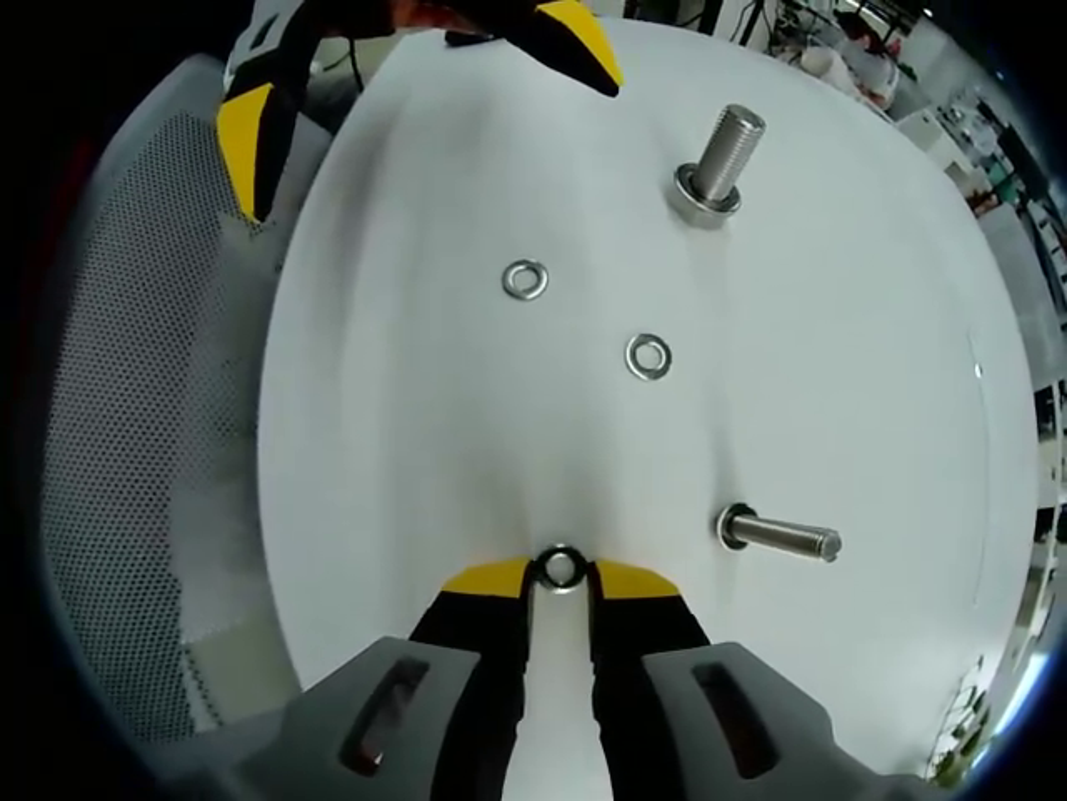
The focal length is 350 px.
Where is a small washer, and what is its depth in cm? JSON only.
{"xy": [524, 292], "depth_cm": 14.3}
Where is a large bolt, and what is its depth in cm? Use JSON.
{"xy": [706, 199], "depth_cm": 13.5}
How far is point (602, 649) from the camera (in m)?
0.06
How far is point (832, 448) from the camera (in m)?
0.13
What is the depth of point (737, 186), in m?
0.16
